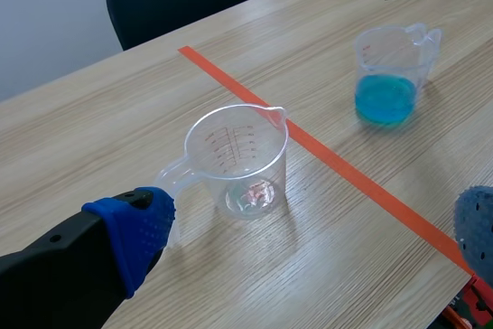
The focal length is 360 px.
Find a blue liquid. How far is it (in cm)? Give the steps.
Location: (385, 97)
Edge pixels: (355, 99), (414, 99)
Size in the image = 414 - 355 = 59 px
Real size ≈ 6.9 cm
Distance from the camera = focal length * real size / size in the image = 360 * 6.9 / 59 = 42.1 cm
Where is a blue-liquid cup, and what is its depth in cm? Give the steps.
Location: (396, 56)
Edge pixels: (398, 26), (398, 122)
Size in the image = 122 - 26 = 96 px
Real size ≈ 11.4 cm
Distance from the camera = focal length * real size / size in the image = 360 * 11.4 / 96 = 42.8 cm
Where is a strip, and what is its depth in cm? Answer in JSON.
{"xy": [413, 220], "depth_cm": 35.5}
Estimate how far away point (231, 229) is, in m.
0.360
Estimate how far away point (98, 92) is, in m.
0.520
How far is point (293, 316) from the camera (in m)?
0.303
